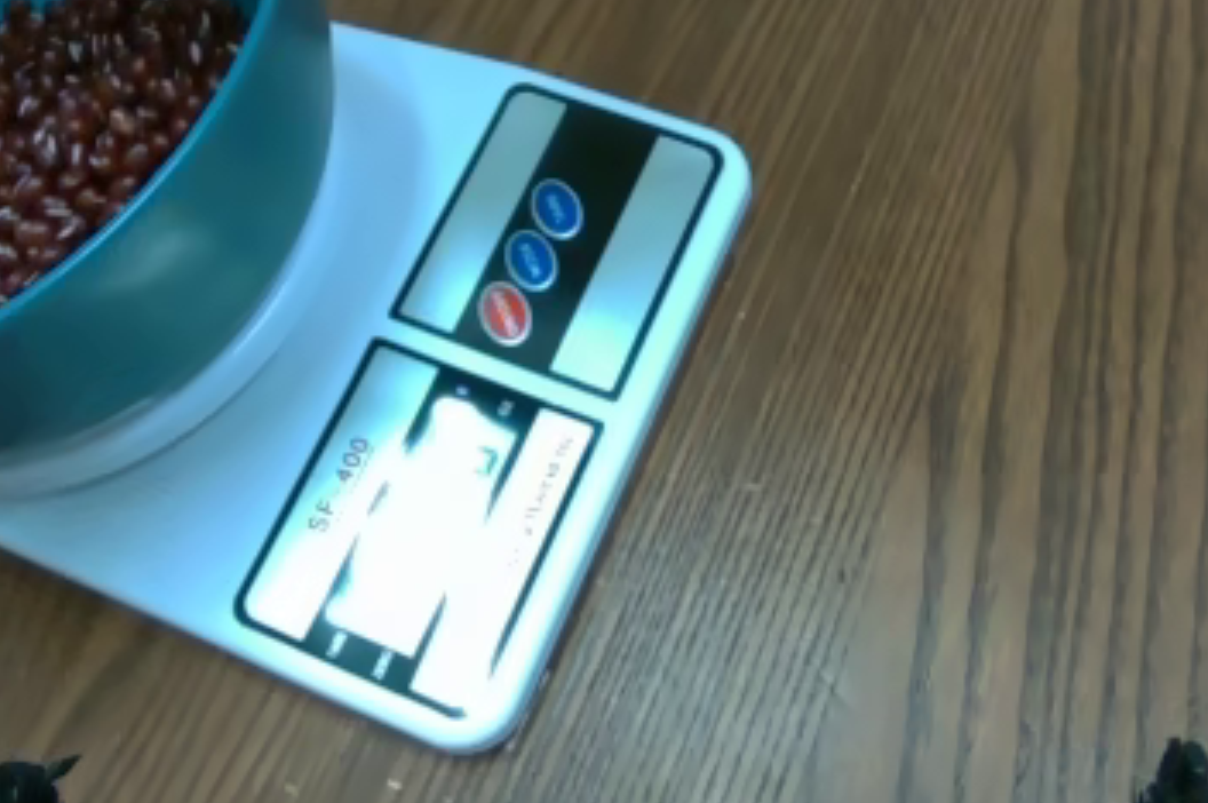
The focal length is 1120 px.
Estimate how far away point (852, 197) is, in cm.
26.7
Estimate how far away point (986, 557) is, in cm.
22.9
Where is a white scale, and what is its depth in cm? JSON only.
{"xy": [344, 506], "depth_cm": 23.6}
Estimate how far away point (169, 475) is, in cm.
24.5
